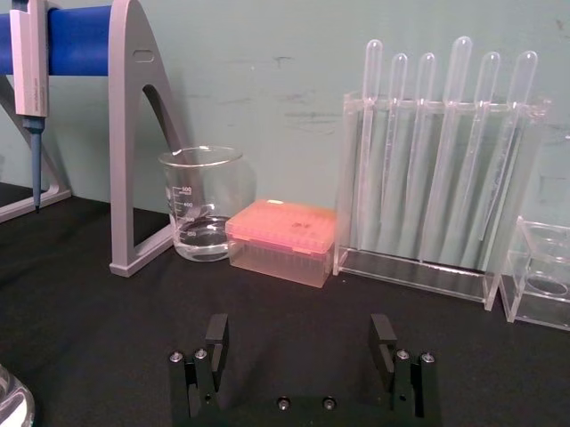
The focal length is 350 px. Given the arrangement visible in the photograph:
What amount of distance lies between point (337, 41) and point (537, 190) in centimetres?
24.5

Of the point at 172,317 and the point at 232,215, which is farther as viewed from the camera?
the point at 232,215

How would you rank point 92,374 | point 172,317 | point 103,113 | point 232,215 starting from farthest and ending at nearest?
point 103,113 > point 232,215 > point 172,317 > point 92,374

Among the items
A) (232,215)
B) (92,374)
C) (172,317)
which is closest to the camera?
(92,374)

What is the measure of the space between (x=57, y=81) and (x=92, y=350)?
0.444 meters

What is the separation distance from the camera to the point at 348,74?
36.4cm

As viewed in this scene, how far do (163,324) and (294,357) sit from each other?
12.1 centimetres

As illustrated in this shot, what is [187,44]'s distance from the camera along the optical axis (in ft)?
1.388

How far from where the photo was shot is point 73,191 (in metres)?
0.607

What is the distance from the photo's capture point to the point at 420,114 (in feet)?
1.090

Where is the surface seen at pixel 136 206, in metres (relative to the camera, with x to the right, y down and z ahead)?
(-0.234, -0.011, 0.559)

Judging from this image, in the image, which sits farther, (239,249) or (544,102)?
(239,249)

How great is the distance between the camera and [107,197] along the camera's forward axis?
580 mm

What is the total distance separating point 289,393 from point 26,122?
0.377 m

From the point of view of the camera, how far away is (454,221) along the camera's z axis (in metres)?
0.372

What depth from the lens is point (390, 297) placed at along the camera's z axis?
34.2cm

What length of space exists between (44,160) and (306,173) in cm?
43.2

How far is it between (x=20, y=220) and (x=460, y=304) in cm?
59.5

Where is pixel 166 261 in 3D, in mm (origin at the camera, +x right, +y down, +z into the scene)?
(-135, 55, 407)

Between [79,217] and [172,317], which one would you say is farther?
[79,217]

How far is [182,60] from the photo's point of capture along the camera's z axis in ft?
1.424

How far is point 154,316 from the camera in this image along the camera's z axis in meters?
0.320

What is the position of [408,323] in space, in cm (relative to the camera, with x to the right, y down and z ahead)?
(11.1, 9.7, 30.8)
